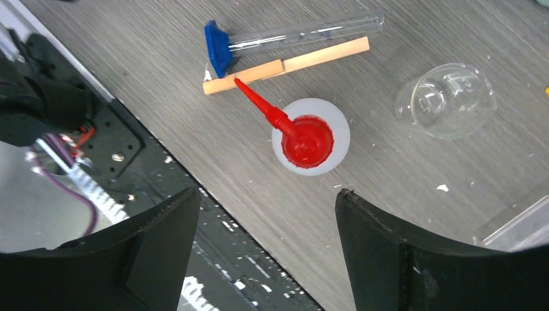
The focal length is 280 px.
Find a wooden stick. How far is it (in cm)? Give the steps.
Pixel: (355, 46)
Edges: (204, 88), (368, 42)
Size in pixels = √((368 − 204)² + (88 − 42)²) = 170 px
Actual size ≈ 17.3 cm
Distance = focal length × actual size / size in pixels = 280 × 17.3 / 170 = 28.5 cm
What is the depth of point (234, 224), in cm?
33.8
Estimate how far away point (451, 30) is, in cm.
26.3
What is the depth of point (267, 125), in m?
0.311
